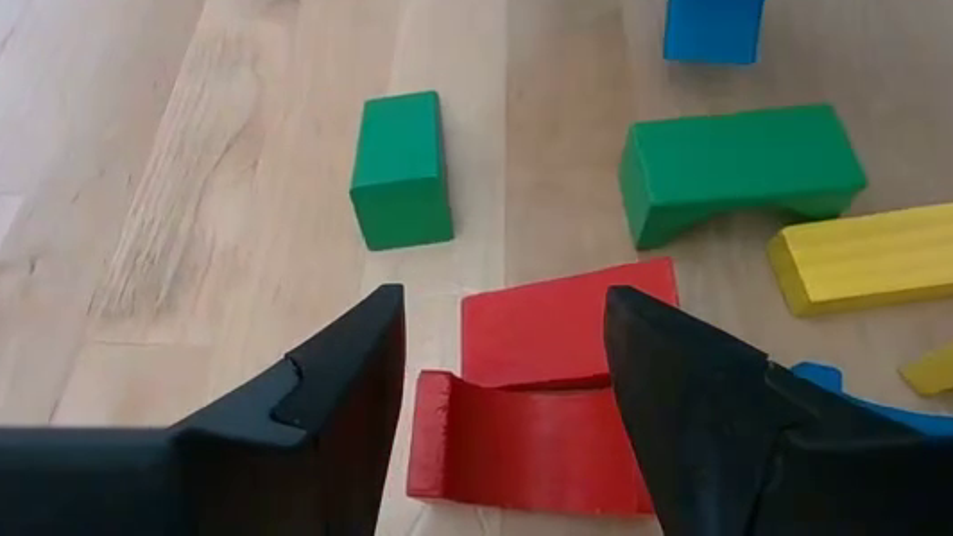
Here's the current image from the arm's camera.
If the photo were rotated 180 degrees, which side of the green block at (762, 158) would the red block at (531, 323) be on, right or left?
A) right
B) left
A)
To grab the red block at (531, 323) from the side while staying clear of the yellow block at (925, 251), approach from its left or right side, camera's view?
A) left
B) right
A)
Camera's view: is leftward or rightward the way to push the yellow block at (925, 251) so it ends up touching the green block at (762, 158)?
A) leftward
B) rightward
A)
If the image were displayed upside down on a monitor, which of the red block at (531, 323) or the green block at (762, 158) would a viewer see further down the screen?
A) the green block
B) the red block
A)
